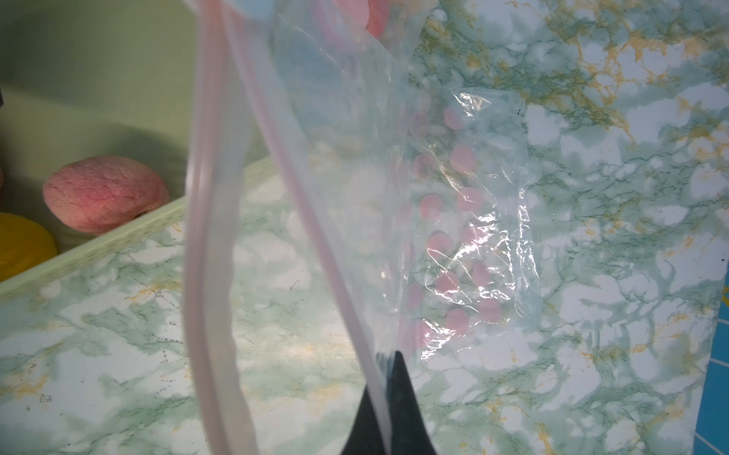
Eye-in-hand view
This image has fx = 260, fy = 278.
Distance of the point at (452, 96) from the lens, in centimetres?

~27.5 centimetres

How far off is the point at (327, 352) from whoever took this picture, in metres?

~0.265 metres

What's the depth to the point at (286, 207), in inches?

~9.9 inches

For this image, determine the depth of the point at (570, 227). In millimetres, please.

~306 millimetres

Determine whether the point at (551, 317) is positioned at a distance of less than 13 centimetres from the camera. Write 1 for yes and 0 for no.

0

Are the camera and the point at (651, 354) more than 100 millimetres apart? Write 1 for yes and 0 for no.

1

